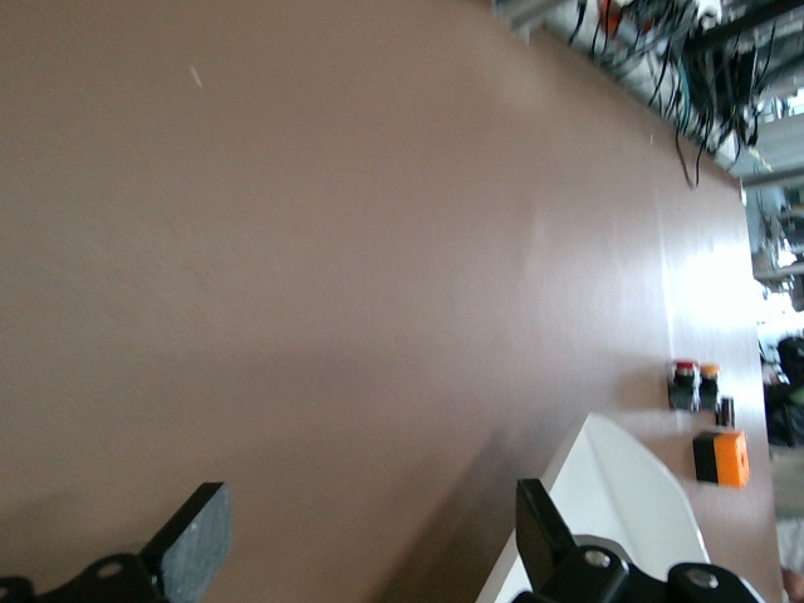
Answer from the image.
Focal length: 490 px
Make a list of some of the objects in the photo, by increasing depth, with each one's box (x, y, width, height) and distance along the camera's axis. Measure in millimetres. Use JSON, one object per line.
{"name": "white plastic container", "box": [476, 413, 234, 190], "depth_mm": 407}
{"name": "orange and black box", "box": [693, 431, 57, 58], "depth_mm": 806}

